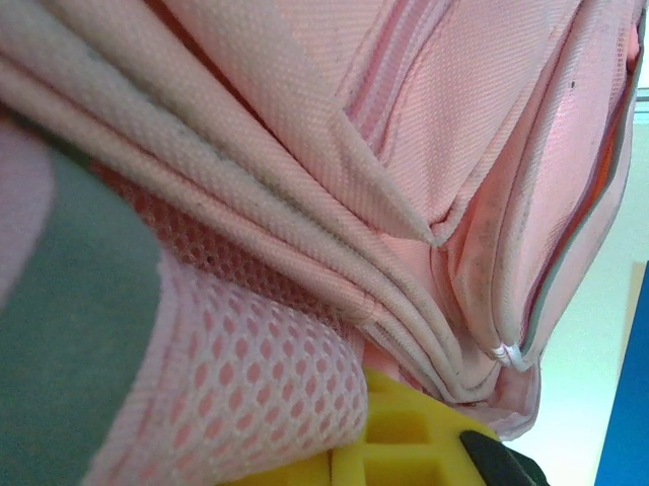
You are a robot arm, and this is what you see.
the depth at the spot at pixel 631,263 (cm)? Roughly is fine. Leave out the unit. 58
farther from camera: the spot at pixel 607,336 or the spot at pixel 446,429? spot at pixel 607,336
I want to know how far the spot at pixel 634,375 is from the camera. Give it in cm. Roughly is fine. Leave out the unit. 55
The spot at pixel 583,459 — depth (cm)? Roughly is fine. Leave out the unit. 57
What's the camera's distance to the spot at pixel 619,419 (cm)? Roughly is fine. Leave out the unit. 55
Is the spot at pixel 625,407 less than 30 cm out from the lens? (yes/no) no
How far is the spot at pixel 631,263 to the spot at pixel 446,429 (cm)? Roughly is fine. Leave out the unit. 67
